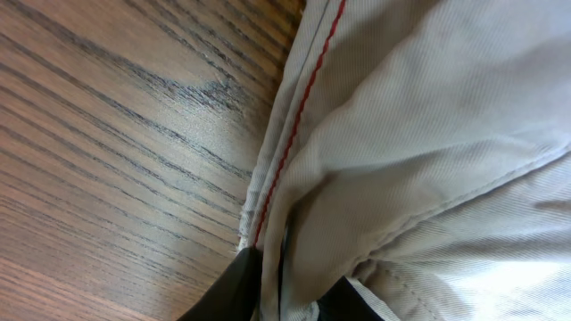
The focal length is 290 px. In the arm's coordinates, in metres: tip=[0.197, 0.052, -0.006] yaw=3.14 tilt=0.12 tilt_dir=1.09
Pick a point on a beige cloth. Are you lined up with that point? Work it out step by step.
Beige cloth: pixel (419, 205)
Going straight down, the gripper lands at: (283, 263)
Error right in the picture ≈ 0.040 m
Error up in the picture ≈ 0.022 m
Picture right, in the arm's axes = (cos(yaw), sin(yaw)) = (cos(3.14), sin(3.14)) = (-1.000, 0.002)
Picture up, in the arm's axes = (-sin(yaw), cos(yaw)) = (-0.002, -1.000)
Move = error right × picture right + error up × picture up = 0.040 × (-1.000, 0.002) + 0.022 × (-0.002, -1.000) = (-0.040, -0.022) m
Target = tip + move = (0.197, 0.052) + (-0.040, -0.022) = (0.157, 0.030) m
Distance to move = √((-0.040)² + (-0.022)²) = 0.046 m
Lined up (within 0.02 m)? 0.046 ≥ 0.02, so no
